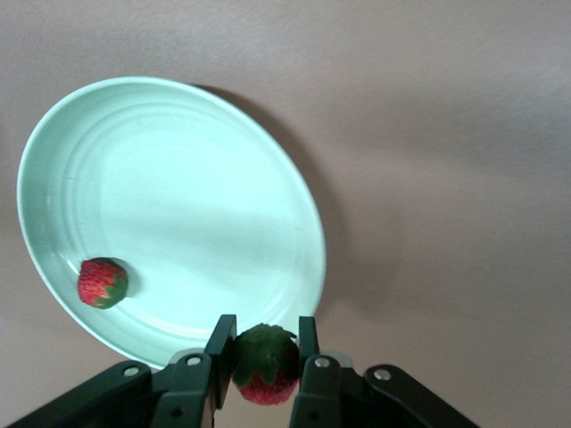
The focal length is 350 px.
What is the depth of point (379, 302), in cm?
22.7
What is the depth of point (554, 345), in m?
0.216
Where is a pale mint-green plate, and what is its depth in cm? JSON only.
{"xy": [147, 173], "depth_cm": 22.0}
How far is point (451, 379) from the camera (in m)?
0.239
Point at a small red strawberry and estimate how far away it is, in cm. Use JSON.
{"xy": [102, 283], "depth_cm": 23.3}
